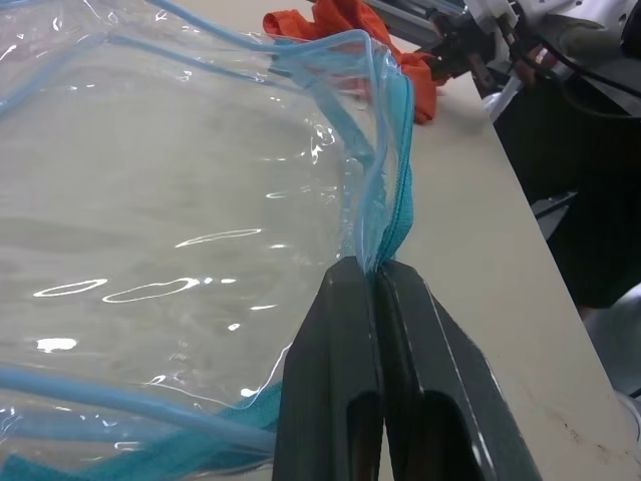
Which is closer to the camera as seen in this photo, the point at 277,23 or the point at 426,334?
the point at 426,334

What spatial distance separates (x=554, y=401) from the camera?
0.605ft

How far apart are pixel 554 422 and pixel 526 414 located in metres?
0.01

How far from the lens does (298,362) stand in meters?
0.06

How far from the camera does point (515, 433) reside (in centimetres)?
5.6

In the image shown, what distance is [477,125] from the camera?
45.0 cm

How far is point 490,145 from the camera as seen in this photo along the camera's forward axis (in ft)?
1.34

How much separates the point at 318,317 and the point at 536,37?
0.42 m

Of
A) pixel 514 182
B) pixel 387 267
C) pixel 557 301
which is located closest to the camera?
pixel 387 267

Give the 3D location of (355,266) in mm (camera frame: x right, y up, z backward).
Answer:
(8, -6, -86)

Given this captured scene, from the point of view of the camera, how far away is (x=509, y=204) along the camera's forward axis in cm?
32.7

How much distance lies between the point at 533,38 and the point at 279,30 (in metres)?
0.25

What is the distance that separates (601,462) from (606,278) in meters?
0.85

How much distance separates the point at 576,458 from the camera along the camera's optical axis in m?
0.17

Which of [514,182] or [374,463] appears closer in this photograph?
[374,463]

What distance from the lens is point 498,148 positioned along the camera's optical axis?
412 millimetres

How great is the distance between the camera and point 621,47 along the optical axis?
35.6 cm

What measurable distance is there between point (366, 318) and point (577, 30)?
0.43 metres

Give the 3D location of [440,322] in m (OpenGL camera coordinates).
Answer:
(0.021, -0.014, -0.069)

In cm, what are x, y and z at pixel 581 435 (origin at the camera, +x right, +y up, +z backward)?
(11.7, -8.8, -17.5)

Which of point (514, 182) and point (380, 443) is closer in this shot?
point (380, 443)

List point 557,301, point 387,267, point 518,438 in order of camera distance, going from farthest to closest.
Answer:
point 557,301 → point 387,267 → point 518,438

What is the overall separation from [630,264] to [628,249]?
0.04m
